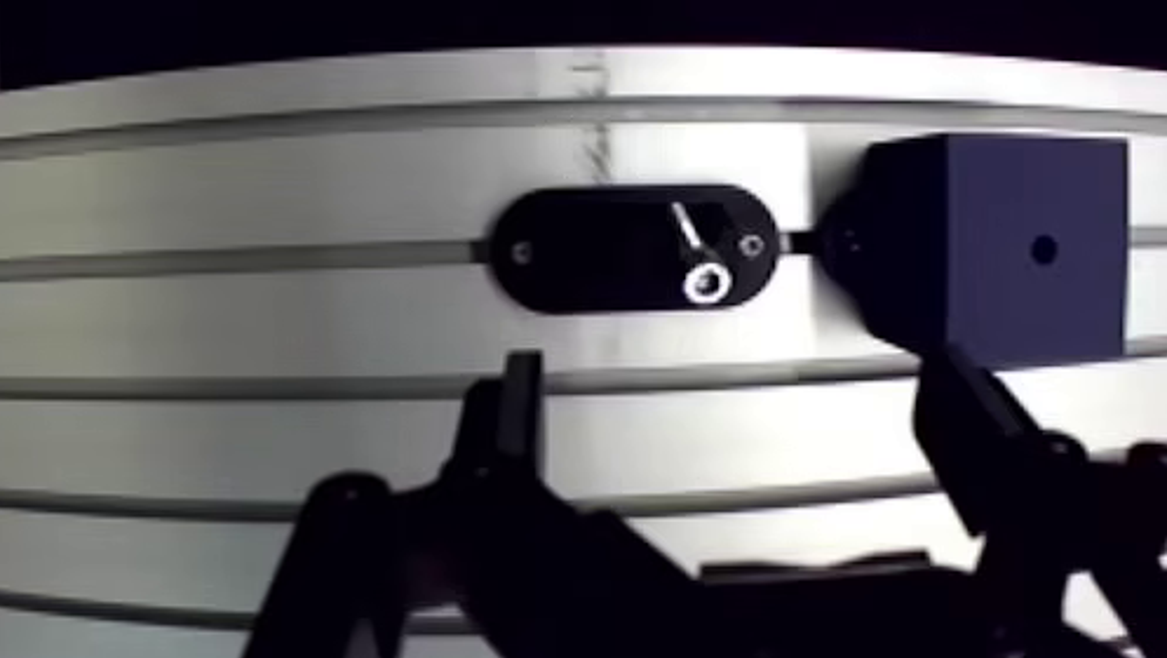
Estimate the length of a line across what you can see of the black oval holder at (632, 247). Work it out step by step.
Real size ~ 4.4 cm
Opposite edges: (628, 187), (632, 312)
Size in the image = sqrt((632 - 628)**2 + (312 - 187)**2) = 125 px
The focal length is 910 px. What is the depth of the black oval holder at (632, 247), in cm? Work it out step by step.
Depth = focal length * real size / size in the image = 910 * 4.4 / 125 = 32.0 cm
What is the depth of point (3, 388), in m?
0.33
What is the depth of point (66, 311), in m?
0.32
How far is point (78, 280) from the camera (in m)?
0.32
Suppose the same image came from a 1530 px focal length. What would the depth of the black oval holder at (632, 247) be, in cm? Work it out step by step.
Depth = focal length * real size / size in the image = 1530 * 4.4 / 125 = 53.9 cm
